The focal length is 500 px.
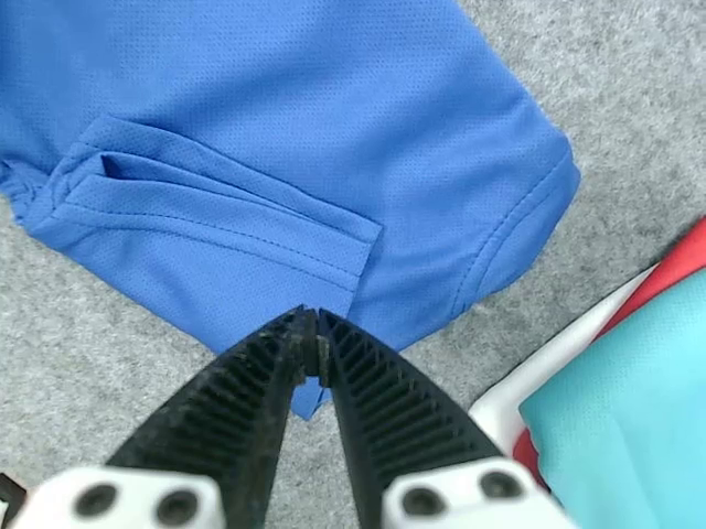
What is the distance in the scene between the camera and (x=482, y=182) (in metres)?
0.187

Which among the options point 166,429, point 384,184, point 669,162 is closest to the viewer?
point 166,429

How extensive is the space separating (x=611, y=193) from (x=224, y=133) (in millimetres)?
160

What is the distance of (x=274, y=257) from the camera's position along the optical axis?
182mm

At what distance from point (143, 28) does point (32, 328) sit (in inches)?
4.67

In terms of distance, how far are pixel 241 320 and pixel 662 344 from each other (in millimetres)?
148

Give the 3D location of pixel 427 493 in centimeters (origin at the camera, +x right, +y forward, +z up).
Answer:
(1.2, 7.6, -3.6)

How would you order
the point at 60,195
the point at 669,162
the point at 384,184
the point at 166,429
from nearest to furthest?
the point at 166,429 < the point at 60,195 < the point at 384,184 < the point at 669,162

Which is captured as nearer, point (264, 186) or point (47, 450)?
point (264, 186)

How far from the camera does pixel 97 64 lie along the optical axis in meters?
0.163

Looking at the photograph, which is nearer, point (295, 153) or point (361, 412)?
point (361, 412)

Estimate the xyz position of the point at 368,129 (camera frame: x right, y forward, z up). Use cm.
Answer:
(0.8, 17.6, 4.5)

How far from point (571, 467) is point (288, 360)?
0.351 ft

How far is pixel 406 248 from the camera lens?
193mm

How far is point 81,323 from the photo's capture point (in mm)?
194

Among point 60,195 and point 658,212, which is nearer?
point 60,195

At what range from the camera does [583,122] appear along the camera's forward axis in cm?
20.1

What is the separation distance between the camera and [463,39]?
16.8 centimetres

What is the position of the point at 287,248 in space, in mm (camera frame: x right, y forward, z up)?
(-22, 183, 3)

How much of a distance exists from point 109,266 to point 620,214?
206mm

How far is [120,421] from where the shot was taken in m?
0.207

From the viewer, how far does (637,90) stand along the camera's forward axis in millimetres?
201

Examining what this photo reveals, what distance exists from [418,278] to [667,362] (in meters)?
0.090
